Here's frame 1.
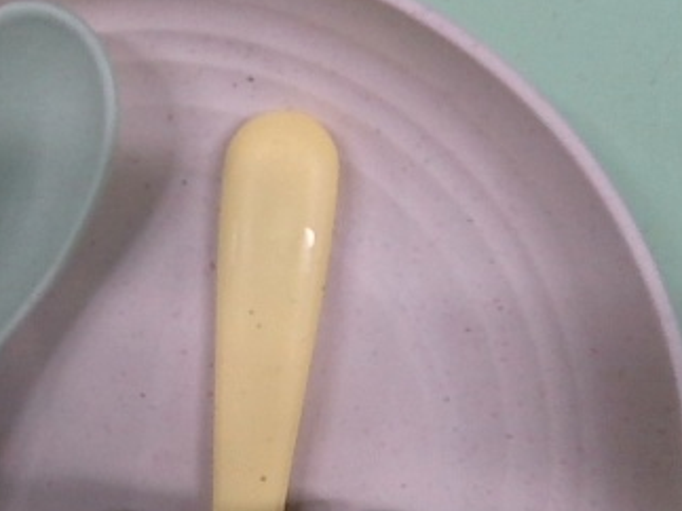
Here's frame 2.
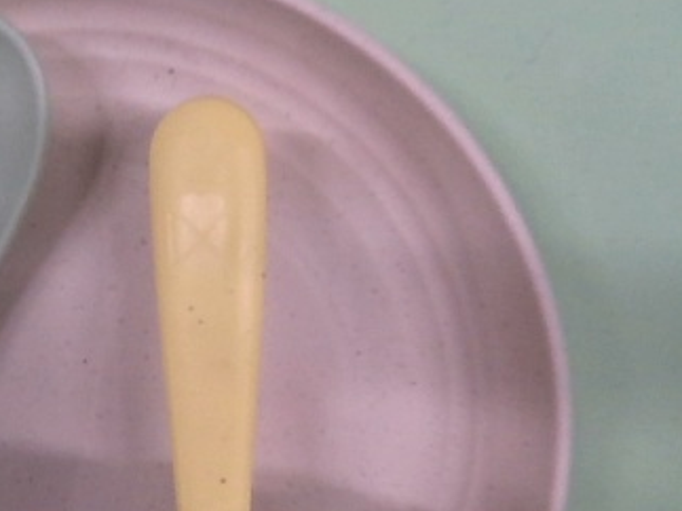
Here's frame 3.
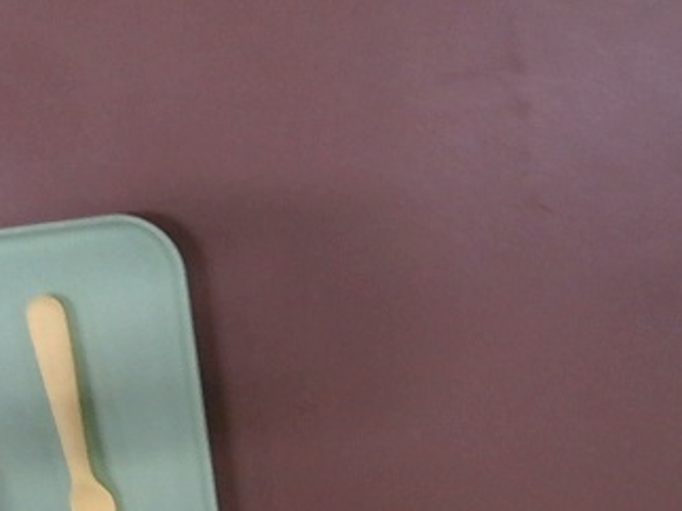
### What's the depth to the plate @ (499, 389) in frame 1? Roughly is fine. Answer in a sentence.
The z-distance from the camera to the plate @ (499, 389) in frame 1 is 0.17 m.

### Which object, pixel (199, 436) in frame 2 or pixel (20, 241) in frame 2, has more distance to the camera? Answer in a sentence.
Of pixel (199, 436) in frame 2 and pixel (20, 241) in frame 2, the more remote from the camera is pixel (20, 241) in frame 2.

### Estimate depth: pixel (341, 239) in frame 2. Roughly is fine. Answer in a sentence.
Looking through the camera, pixel (341, 239) in frame 2 is about 0.18 m away.

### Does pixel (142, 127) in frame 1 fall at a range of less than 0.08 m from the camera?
no

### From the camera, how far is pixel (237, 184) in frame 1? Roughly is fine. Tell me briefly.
The scene depth at pixel (237, 184) in frame 1 is 0.15 m.

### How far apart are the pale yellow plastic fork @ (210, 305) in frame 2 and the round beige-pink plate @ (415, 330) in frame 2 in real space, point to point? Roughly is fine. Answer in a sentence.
Between the pale yellow plastic fork @ (210, 305) in frame 2 and the round beige-pink plate @ (415, 330) in frame 2, the distance is 0.06 m.

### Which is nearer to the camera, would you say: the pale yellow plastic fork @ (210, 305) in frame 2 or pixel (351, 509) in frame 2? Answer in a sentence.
From the camera's viewpoint, the closer of the pale yellow plastic fork @ (210, 305) in frame 2 and pixel (351, 509) in frame 2 is the pale yellow plastic fork @ (210, 305) in frame 2.

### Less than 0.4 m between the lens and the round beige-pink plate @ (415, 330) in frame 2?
yes

